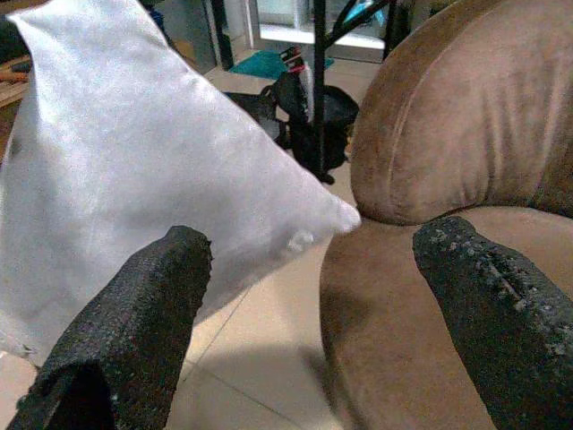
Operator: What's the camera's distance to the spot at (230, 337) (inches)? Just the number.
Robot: 36.6
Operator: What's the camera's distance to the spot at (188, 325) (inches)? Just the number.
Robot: 3.5
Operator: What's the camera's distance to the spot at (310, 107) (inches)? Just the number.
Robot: 48.7
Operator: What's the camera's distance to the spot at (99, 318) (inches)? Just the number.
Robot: 2.5
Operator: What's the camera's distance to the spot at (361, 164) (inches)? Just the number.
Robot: 22.7
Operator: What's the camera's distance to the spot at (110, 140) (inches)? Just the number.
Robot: 10.0
